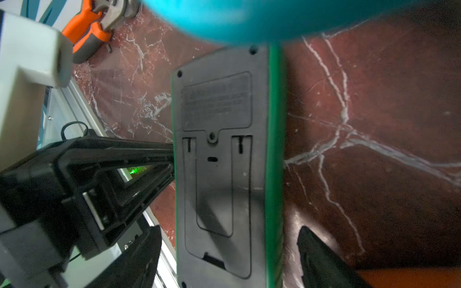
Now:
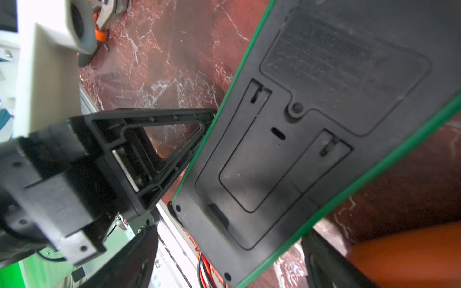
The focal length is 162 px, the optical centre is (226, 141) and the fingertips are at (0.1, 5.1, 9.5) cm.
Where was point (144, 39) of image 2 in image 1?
[153, 47]
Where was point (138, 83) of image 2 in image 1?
[141, 91]
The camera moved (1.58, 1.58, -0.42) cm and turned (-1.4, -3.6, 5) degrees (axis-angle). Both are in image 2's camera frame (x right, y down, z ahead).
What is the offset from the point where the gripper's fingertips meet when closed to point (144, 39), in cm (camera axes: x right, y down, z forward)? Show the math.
Match in image 1: (153, 47)
Lens distortion: small
With the camera's turn undone = (153, 47) rotated by (1.4, 3.6, -5) degrees = (156, 51)
Shift in x = 156 − 144 = 12 px
Pixels from centre = 156 − 226 = -70 px
Depth = (focal length × move right − pixels from centre × move ahead) / shift = (162 × 1.58 − (-70) × (-0.42)) / 12 = (255.96 − 29.4) / 12 = 226.56 / 12 = 18.9 cm
Right of the camera ≈ -9.6 cm
Down from the camera ≈ -11.2 cm
Offset = (right, down, depth) − fingertips = (-9.6, -11.2, 18.9) − (0.1, 5.1, 9.5) = (-9.7, -16.3, 9.4) cm
If I closed now, would that point be between the fingertips? no
